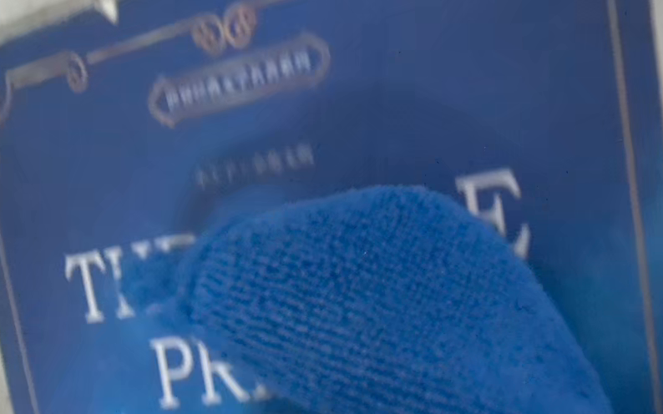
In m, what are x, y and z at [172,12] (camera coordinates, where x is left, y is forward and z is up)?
(0.029, 0.118, 0.033)

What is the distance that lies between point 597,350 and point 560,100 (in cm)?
3.7

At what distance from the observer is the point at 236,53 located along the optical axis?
111mm

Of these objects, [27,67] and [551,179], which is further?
[27,67]

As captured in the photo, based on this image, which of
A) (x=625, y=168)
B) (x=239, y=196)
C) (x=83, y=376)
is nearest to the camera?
(x=625, y=168)

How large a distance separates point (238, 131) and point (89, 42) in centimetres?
4.0

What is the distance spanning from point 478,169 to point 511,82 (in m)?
0.014

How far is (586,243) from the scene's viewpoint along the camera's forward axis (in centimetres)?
8.4

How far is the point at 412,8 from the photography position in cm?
9.6

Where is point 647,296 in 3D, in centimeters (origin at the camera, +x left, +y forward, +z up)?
(-4.9, 8.0, -1.3)

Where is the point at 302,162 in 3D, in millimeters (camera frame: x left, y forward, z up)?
(4, 104, 7)

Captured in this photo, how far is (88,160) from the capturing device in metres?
0.128

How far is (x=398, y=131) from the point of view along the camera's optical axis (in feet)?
0.314

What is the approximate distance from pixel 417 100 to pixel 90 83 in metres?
0.071

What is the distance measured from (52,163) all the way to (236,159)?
0.047 m

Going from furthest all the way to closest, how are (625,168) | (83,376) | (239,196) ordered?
(83,376) → (239,196) → (625,168)

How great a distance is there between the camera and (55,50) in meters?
0.131

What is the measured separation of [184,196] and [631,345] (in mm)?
86

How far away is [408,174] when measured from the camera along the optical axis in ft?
0.309

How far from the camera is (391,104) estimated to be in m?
0.097

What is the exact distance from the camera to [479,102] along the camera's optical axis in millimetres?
90

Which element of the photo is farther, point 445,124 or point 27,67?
point 27,67

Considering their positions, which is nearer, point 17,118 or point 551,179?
point 551,179
